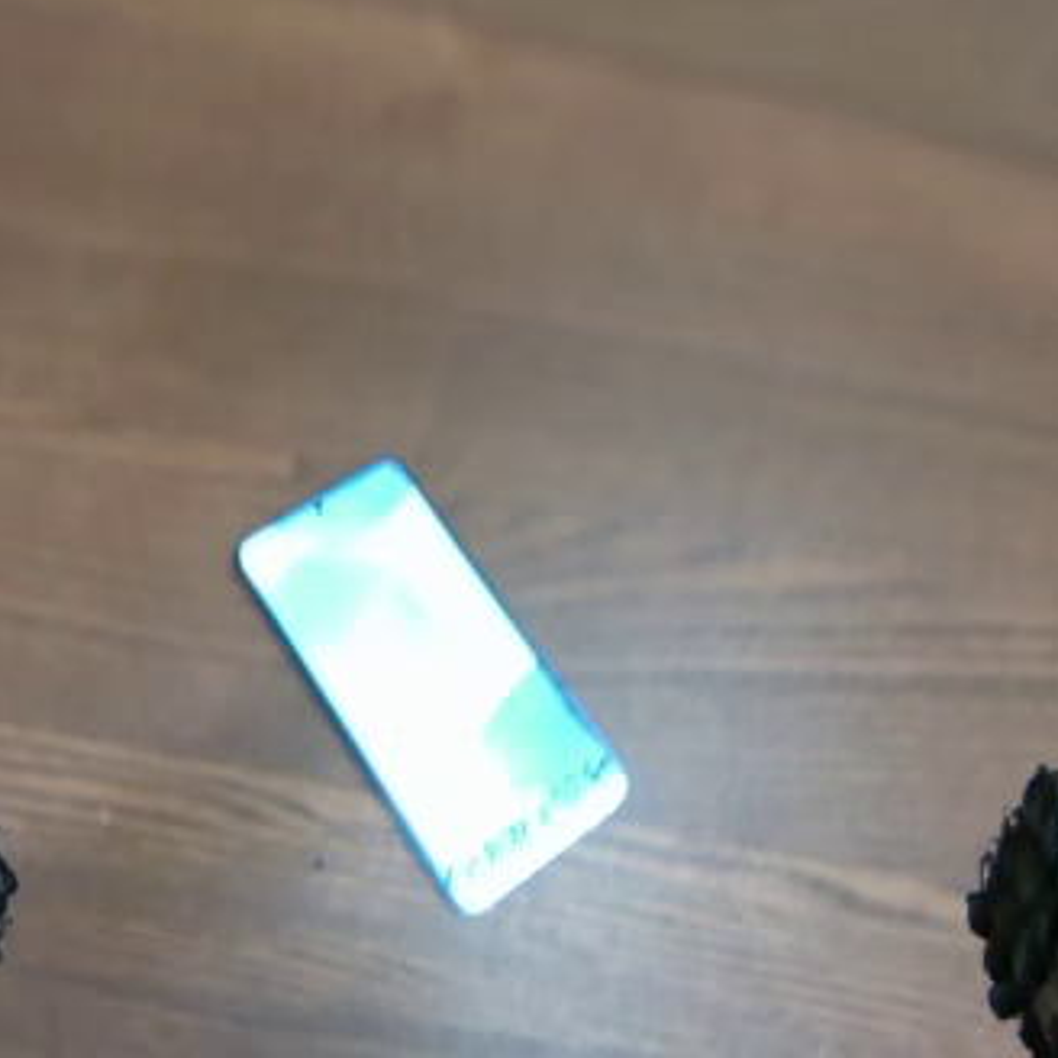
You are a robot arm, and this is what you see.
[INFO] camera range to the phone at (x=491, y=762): 0.38 m
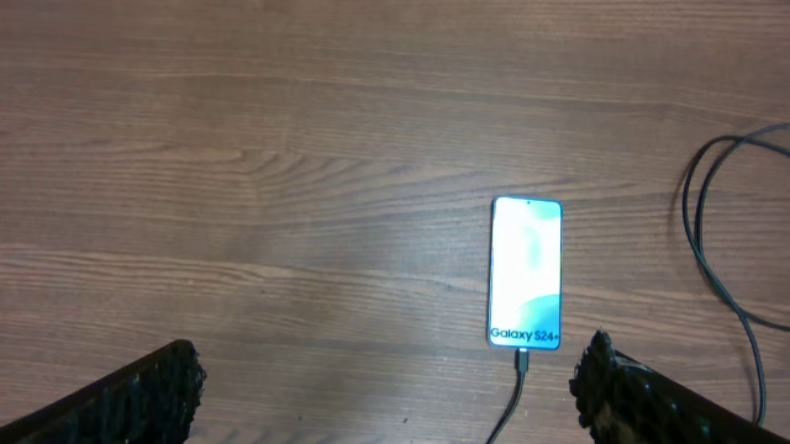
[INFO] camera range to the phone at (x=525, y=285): 0.42 m
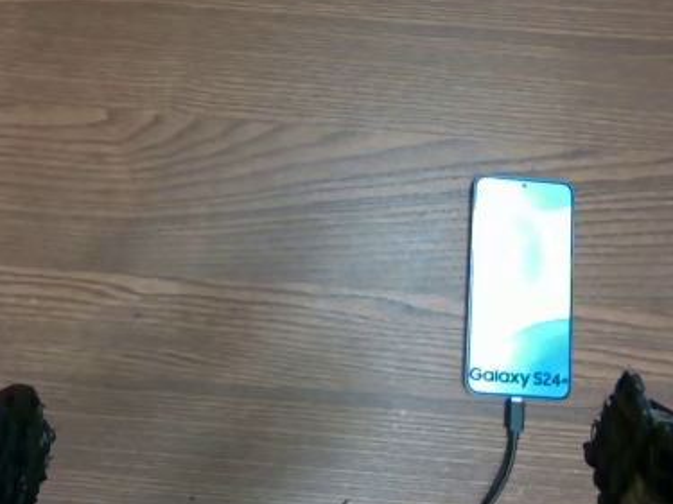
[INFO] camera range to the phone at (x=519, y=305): 0.42 m
